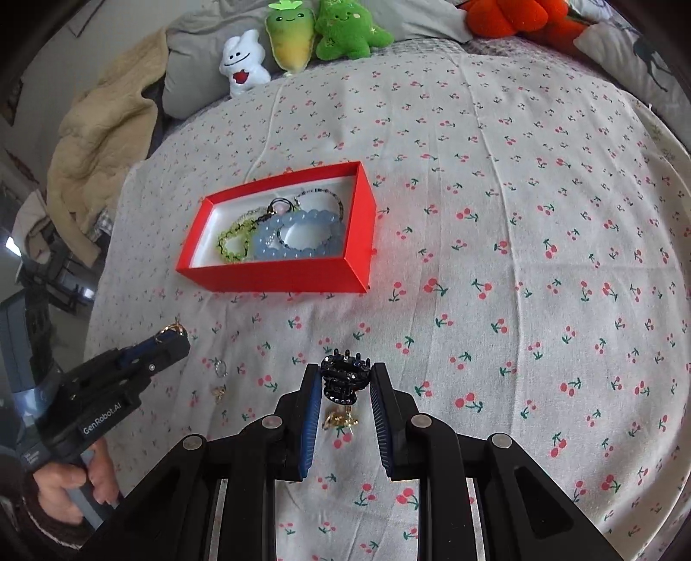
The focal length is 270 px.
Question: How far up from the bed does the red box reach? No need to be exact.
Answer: about 49 mm

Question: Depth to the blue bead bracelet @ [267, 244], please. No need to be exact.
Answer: about 210 mm

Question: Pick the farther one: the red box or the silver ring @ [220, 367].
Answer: the silver ring

